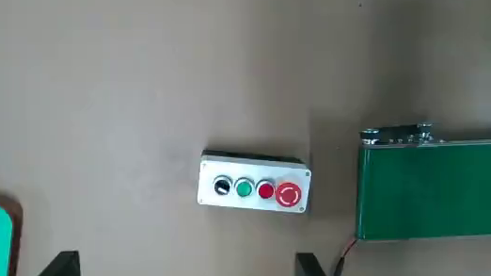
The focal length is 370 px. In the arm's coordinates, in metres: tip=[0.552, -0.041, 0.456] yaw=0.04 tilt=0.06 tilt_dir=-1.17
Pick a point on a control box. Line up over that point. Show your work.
Control box: pixel (254, 189)
Where the gripper would land: (203, 118)
Offset right in the picture ≈ 0.078 m
Offset up in the picture ≈ -0.099 m
Picture right, in the arm's axes = (cos(yaw), sin(yaw)) = (cos(0.04), sin(0.04)) = (0.999, 0.040)
Picture up, in the arm's axes = (-sin(yaw), cos(yaw)) = (-0.040, 0.999)
Move = offset right × picture right + offset up × picture up = 0.078 × (0.999, 0.040) + (-0.099) × (-0.040, 0.999) = (0.082, -0.096) m
Target = tip + move = (0.552, -0.041) + (0.082, -0.096) = (0.634, -0.137) m
Distance to move = √(0.082² + (-0.096)²) = 0.126 m
Already lined up (within 0.02 m)? 0.126 ≥ 0.02, so no
